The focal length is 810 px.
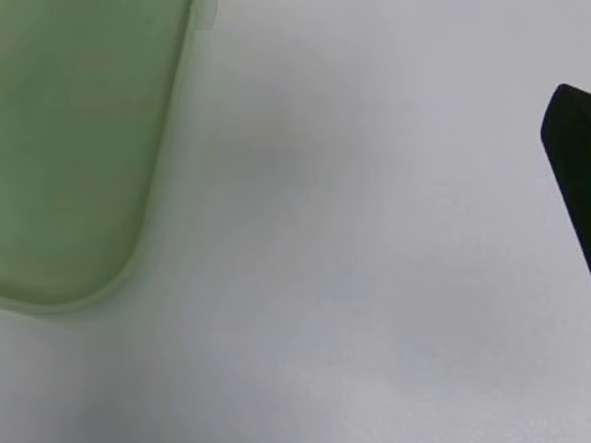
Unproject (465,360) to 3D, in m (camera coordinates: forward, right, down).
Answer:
(0.281, 0.053, 0.044)

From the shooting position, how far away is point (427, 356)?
28.0 cm

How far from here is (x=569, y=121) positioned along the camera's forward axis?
11.8cm

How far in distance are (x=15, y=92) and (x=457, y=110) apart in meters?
0.156

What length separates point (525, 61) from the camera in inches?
11.41

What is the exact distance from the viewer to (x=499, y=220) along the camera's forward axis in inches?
11.22

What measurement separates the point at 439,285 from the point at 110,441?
122 mm

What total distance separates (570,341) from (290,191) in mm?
101

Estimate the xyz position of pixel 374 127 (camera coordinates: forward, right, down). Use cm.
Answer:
(28.6, 2.6, -3.3)

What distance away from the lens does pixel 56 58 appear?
0.927 feet

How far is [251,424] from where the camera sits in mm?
276

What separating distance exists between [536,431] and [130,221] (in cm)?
14.8

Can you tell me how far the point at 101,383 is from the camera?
0.276m

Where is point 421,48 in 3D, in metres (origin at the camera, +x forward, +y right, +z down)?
(0.289, 0.043, -0.061)

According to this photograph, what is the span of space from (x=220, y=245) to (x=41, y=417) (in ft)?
0.279

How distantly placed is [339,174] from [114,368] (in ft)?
0.334

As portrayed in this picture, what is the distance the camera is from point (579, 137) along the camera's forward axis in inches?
4.54

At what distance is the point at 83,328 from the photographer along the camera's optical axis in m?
0.277
